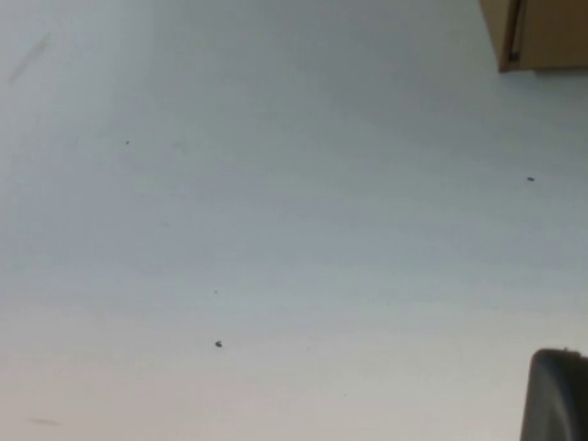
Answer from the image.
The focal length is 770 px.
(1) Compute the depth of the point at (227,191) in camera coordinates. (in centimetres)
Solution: 32.2 centimetres.
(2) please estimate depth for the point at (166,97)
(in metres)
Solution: 0.380 metres.
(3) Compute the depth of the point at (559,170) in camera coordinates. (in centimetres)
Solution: 32.3 centimetres.
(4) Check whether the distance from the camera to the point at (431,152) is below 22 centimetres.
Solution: No.
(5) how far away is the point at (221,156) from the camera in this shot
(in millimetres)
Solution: 341 millimetres.
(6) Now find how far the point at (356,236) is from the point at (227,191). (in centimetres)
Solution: 6.0 centimetres.
